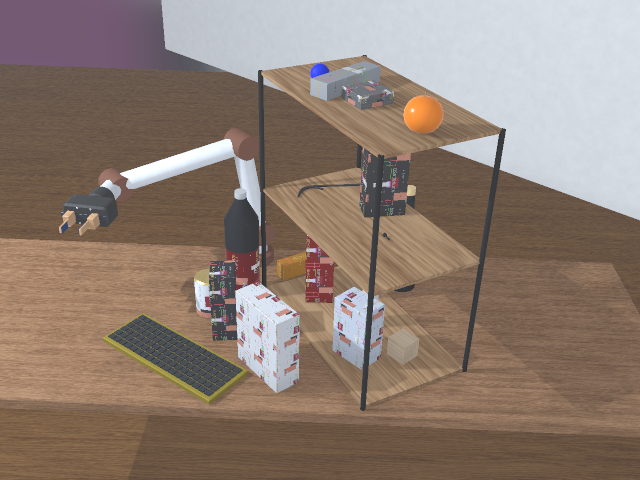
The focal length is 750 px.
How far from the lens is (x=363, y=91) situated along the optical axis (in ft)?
5.05

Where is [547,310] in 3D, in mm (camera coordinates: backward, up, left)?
(-1984, -187, -604)

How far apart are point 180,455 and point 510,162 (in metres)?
2.93

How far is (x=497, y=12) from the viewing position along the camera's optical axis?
438.6 cm

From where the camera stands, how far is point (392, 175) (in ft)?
5.61

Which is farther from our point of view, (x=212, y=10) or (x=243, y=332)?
(x=212, y=10)

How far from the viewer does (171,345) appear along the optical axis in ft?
5.89

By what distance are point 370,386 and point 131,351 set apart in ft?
1.88

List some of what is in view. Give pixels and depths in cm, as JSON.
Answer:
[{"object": "box", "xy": [355, 327], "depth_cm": 170.9}]

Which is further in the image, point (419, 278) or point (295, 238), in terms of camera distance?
point (295, 238)

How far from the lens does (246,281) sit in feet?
6.38

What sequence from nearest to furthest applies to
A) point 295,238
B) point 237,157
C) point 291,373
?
1. point 291,373
2. point 237,157
3. point 295,238

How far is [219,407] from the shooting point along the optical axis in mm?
1645

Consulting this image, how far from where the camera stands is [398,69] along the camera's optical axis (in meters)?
5.04

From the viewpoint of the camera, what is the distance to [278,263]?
6.793 ft

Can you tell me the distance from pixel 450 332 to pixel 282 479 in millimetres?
1029

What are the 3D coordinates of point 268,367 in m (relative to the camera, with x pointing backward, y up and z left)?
(-1.678, -0.286, 0.116)

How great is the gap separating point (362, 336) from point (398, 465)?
1.14 m
